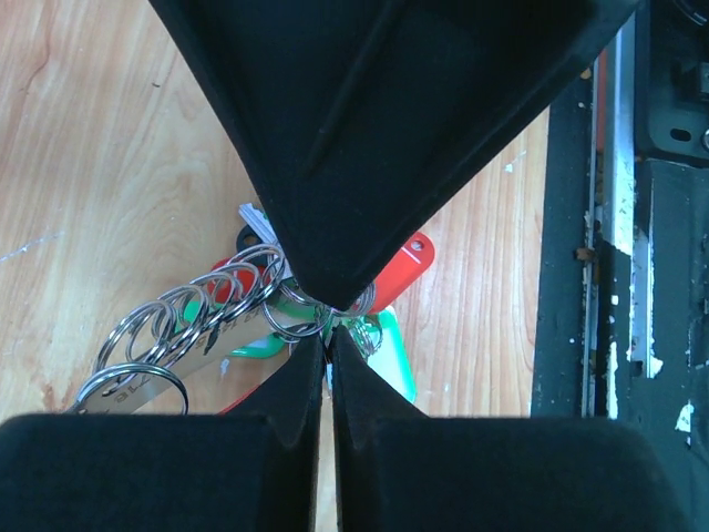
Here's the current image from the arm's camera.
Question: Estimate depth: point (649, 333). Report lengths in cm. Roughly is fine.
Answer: 23

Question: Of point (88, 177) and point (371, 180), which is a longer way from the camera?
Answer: point (88, 177)

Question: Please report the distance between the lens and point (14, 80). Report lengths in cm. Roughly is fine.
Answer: 22

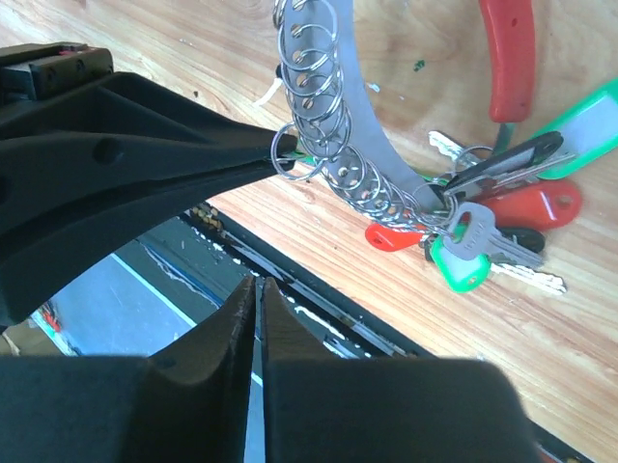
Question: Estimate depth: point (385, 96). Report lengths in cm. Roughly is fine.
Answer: 21

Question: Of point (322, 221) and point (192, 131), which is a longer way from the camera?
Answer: point (322, 221)

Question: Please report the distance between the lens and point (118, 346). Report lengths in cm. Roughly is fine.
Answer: 62

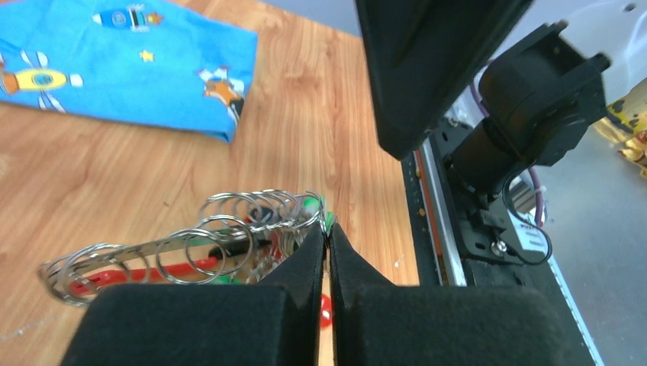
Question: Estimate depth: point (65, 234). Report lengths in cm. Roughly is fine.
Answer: 19

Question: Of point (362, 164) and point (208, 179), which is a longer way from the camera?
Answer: point (362, 164)

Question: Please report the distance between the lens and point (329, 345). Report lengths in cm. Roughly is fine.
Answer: 20

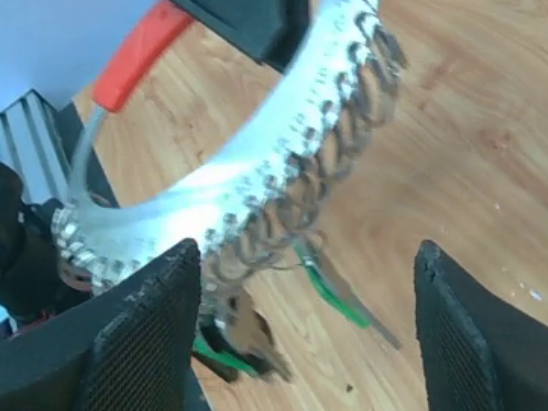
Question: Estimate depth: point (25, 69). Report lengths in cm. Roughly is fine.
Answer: 78

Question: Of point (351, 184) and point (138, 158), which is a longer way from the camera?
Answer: point (138, 158)

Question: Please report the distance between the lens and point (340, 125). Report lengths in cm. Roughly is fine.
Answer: 16

